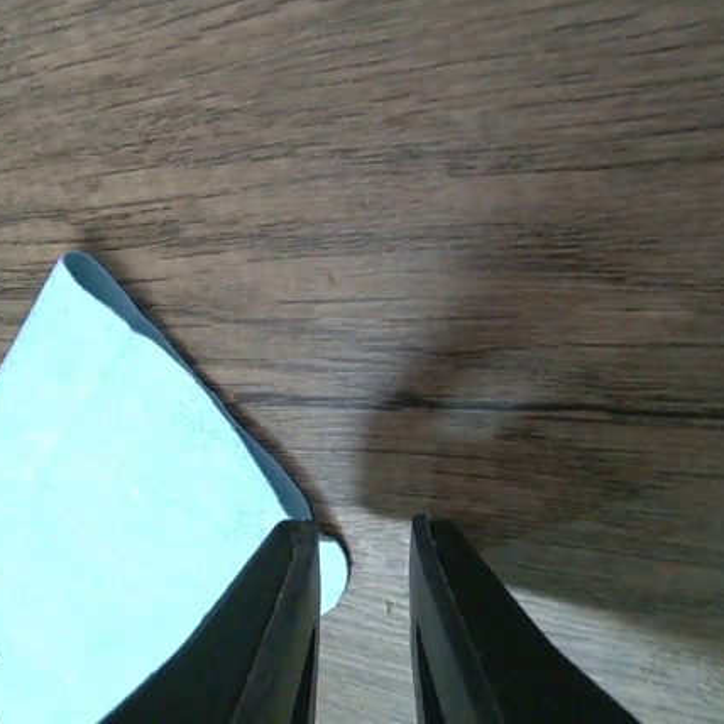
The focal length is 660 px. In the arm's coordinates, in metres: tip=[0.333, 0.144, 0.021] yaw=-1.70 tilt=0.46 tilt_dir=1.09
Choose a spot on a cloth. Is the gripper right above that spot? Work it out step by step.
Cloth: at (102, 504)
Spot straight below the gripper: (385, 526)
Offset right in the image ≈ -0.058 m
Offset up in the image ≈ -0.011 m (as if seen from straight overhead; perspective puts the point's pixel above the landing spot)
Image right, in the arm's axes = (cos(yaw), sin(yaw)) = (cos(-1.70), sin(-1.70)) = (-0.129, -0.992)
Image up, in the arm's axes = (-sin(yaw), cos(yaw)) = (0.992, -0.129)
Move = offset right · image right + offset up · image up = -0.058 · (-0.129, -0.992) + (-0.011) · (0.992, -0.129) = (-0.003, 0.059) m
Target = tip + move = (0.333, 0.144) + (-0.003, 0.059) = (0.330, 0.203) m
Length of the move = √((-0.003)² + 0.059²) = 0.059 m
Lined up (within 0.02 m)? 0.059 ≥ 0.02, so no
